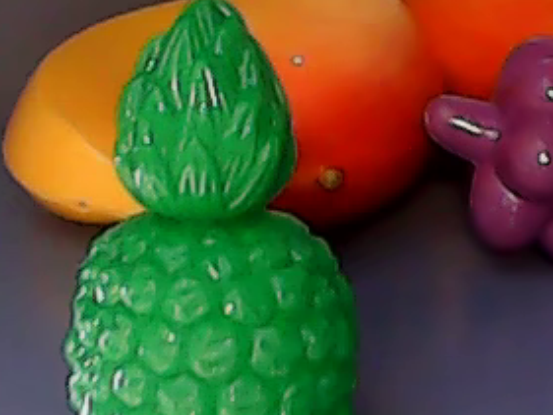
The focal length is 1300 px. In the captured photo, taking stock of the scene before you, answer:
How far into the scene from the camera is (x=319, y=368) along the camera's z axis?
17.5cm

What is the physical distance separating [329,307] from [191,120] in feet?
0.105

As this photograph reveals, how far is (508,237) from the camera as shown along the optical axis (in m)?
0.260

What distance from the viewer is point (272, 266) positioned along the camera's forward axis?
173 millimetres

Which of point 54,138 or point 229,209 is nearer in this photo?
point 229,209

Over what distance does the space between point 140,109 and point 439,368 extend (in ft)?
0.284

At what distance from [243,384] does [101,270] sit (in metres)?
0.027

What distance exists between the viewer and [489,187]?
0.853 ft

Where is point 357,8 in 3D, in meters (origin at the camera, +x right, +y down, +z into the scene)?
(0.018, -0.044, 0.287)

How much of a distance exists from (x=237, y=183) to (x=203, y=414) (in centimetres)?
3.1

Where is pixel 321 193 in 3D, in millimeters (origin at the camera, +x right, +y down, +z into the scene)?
(9, -3, 263)

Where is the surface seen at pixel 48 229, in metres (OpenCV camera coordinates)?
(-0.054, 0.005, 0.309)

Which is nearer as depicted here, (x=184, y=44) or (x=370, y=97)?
(x=184, y=44)

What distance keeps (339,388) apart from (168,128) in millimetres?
43

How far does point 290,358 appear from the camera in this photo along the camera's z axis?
17.1cm

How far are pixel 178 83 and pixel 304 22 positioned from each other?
0.108 meters

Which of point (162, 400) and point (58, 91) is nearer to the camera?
point (162, 400)

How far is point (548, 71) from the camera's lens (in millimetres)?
257

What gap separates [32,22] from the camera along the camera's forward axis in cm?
35.9

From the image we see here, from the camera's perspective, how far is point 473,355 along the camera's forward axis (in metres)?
0.237

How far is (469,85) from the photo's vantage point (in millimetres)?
310
